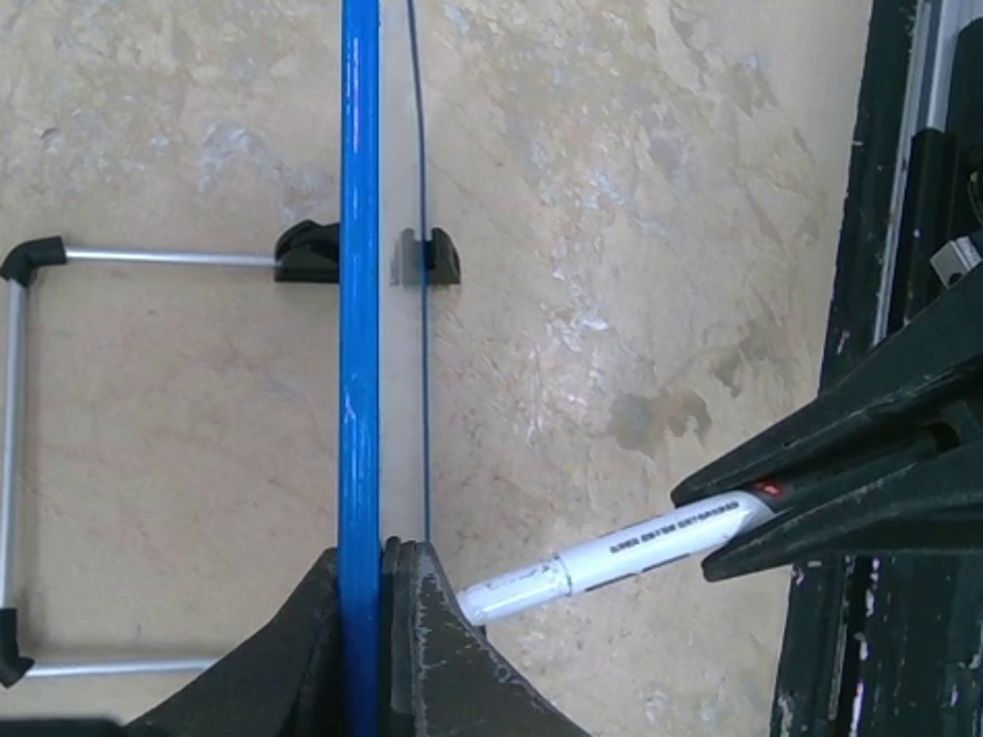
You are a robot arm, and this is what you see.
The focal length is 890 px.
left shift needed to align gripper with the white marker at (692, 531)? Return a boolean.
false
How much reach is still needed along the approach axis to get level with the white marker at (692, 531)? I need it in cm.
2.4 centimeters
